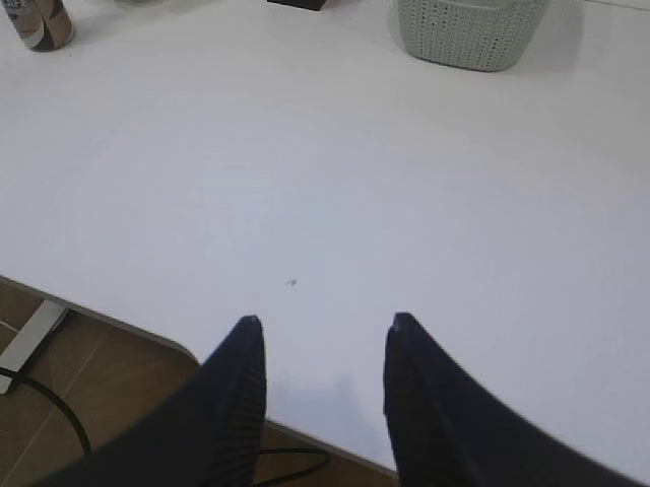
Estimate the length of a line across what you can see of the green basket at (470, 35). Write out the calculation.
Real size ~ 12.9 cm
Edges: (402, 35), (532, 35)
Apparent size = 532 - 402 = 130 px
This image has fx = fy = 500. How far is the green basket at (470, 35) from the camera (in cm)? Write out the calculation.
Depth = focal length * real size / apparent size = 500 * 12.9 / 130 = 49.6 cm
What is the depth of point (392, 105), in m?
0.503
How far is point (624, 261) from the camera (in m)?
0.384
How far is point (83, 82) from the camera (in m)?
0.535
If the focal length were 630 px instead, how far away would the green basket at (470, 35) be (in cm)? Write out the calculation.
Depth = focal length * real size / apparent size = 630 * 12.9 / 130 = 62.5 cm
